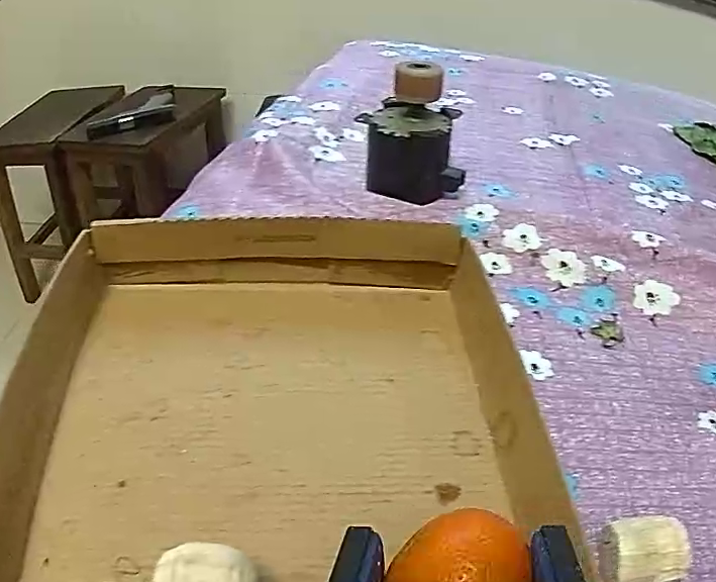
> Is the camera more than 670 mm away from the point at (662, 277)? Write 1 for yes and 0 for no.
0
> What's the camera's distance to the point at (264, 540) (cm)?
21.1 cm
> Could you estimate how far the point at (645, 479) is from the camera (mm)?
242 mm
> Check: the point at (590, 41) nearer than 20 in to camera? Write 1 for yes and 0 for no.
0
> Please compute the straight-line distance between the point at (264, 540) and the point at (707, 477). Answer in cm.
19.6 cm
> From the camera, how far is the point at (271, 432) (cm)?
25.3 cm
